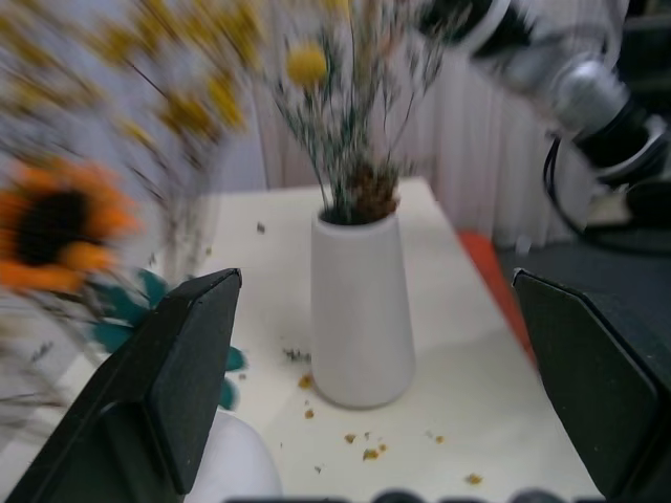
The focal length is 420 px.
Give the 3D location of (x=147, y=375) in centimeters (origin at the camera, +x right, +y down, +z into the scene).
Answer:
(-2.8, 1.8, 6.1)

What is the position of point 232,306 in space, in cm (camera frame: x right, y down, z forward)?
(-2.4, 1.2, 9.6)

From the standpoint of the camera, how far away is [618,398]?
0.219ft

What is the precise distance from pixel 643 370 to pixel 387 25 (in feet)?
0.707

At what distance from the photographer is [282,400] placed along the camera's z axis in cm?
31.6

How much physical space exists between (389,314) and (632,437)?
209mm

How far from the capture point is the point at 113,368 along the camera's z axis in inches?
2.48

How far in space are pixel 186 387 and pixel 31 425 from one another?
12.87 inches

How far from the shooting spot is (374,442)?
0.906 feet

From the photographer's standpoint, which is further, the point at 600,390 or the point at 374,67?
the point at 374,67

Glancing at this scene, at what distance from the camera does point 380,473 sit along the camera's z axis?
10.08 inches

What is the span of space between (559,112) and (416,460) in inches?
10.78

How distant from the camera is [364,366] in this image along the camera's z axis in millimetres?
280

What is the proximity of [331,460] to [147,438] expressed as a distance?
0.234 m

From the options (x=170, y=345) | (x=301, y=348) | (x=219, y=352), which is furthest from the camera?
(x=301, y=348)

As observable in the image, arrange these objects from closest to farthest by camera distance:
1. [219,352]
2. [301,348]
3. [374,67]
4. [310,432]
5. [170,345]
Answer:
[170,345], [219,352], [374,67], [310,432], [301,348]

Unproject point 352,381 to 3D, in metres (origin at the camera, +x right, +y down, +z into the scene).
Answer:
(0.011, 0.089, 0.286)

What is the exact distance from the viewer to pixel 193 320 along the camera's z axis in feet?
0.240

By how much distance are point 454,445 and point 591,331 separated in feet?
0.739

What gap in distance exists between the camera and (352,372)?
284 mm

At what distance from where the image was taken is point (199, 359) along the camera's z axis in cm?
7.5

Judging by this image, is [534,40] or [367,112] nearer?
[367,112]

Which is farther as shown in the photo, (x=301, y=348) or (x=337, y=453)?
(x=301, y=348)
